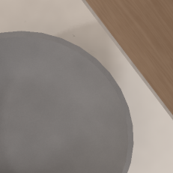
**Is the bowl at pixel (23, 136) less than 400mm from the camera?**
yes

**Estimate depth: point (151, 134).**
~270mm

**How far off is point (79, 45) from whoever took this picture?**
~257mm

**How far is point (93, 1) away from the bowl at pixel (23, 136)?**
~658mm

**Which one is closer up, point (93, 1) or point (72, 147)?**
point (72, 147)

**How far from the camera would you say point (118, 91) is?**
~232mm

